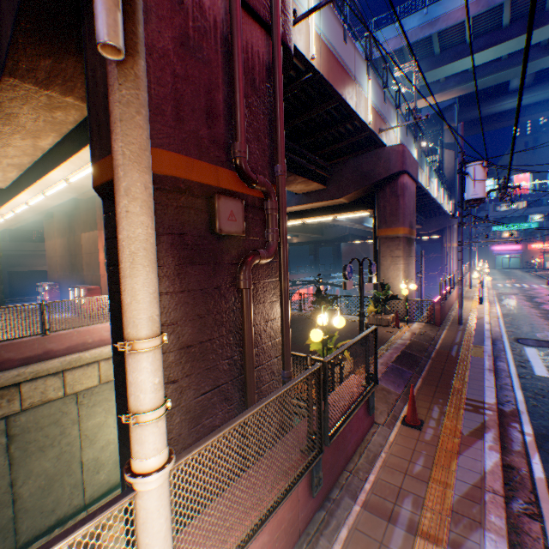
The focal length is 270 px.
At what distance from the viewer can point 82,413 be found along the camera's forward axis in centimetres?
1074

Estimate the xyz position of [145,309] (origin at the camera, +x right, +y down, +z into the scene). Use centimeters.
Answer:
(-75, 20, 160)

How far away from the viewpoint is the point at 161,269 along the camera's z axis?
3654 mm

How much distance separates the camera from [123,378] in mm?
4156

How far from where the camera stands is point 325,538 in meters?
3.53

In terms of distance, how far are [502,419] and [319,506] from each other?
5095 millimetres

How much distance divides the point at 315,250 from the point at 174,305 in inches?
2669

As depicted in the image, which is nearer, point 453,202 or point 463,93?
point 463,93

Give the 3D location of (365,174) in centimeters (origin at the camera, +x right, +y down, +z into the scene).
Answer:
(496, -542, 1489)

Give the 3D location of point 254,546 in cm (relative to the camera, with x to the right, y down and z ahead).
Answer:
(-21, 280, 282)

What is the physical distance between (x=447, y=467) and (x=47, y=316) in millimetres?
24015

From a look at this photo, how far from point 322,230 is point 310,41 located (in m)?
44.6

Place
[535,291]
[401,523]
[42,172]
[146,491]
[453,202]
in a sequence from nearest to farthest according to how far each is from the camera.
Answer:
[146,491] < [401,523] < [42,172] < [535,291] < [453,202]

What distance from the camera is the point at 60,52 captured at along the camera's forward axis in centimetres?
467

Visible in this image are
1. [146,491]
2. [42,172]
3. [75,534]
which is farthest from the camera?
[42,172]

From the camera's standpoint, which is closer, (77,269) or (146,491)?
(146,491)

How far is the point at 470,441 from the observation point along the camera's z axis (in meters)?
5.30

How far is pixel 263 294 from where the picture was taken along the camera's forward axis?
5281 mm

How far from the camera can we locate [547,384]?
787 centimetres

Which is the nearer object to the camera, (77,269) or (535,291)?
(77,269)

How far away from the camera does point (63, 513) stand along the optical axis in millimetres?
10258

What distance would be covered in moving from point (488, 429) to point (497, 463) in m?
1.09

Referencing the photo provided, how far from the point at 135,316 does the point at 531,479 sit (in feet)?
22.2
